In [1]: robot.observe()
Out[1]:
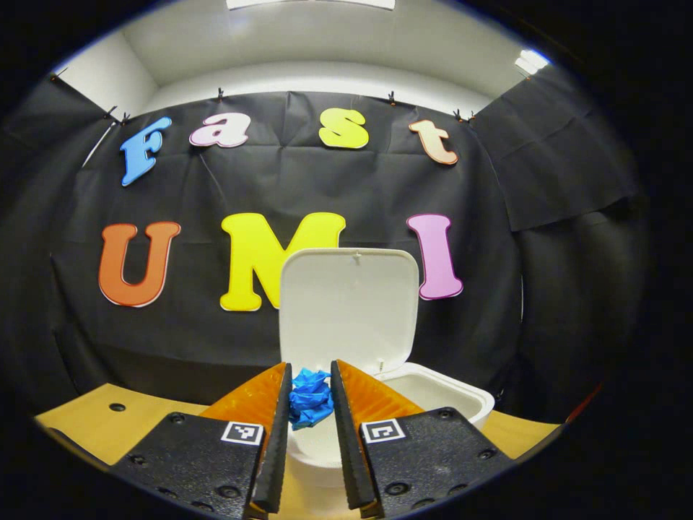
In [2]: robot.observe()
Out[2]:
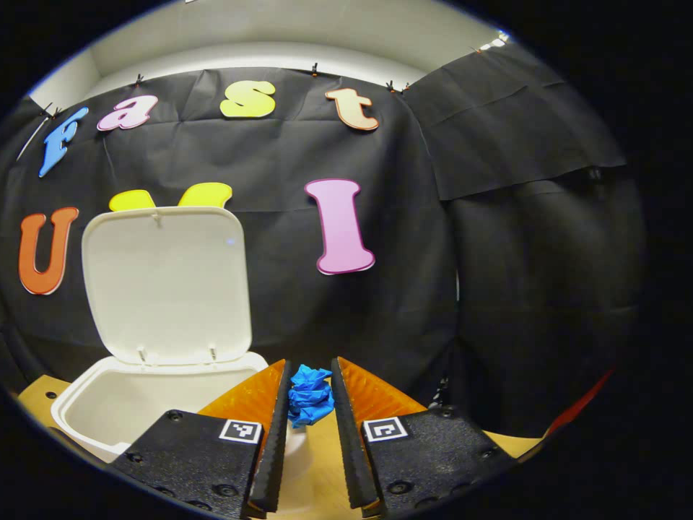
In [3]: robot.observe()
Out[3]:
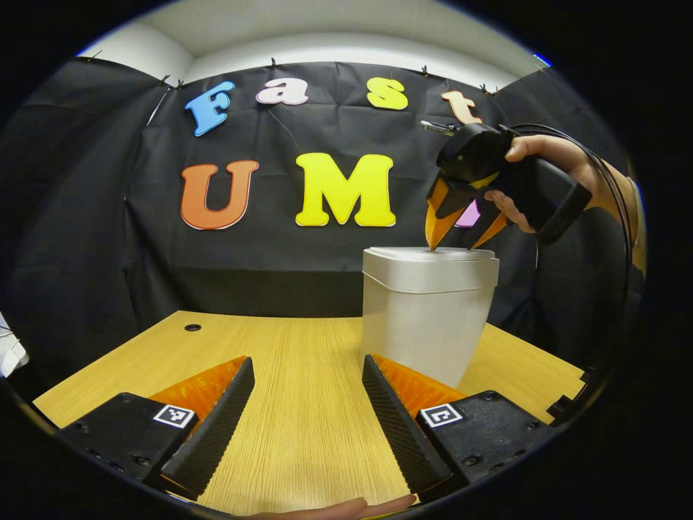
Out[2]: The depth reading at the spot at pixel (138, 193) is 38.5 cm.
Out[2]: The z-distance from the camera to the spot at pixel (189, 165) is 46.0 cm.
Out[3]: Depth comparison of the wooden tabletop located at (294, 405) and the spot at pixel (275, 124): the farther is the spot at pixel (275, 124).
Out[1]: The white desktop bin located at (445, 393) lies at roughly 21.7 cm from the camera.
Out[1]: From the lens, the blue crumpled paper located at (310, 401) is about 10.9 cm away.
